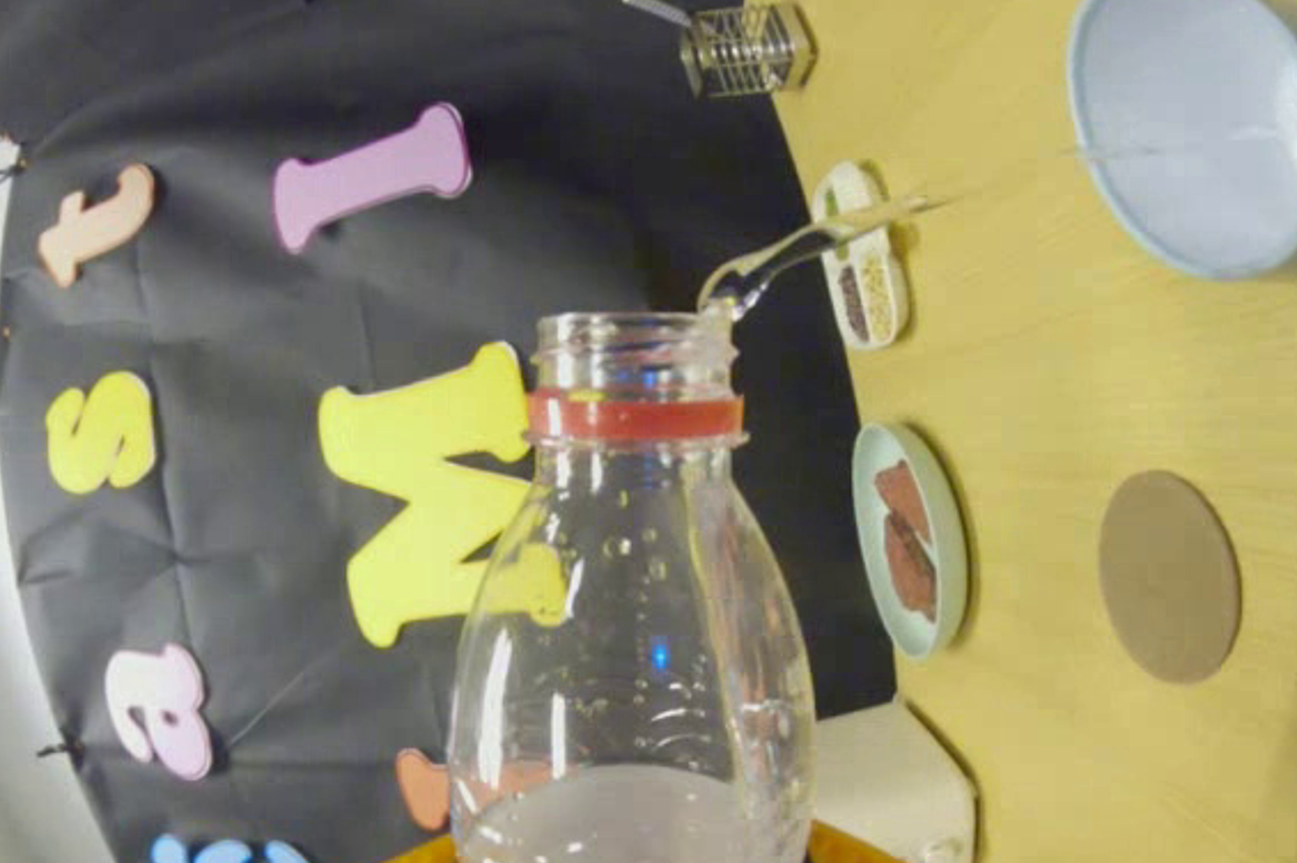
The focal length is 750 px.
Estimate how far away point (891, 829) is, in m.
0.507
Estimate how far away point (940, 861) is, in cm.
50.0
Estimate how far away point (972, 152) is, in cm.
32.5
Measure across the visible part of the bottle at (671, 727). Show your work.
Physical size ≈ 5.0 cm
Opposite edges: (451, 727), (811, 727)
Size in pixels = 811 - 451 = 360 px
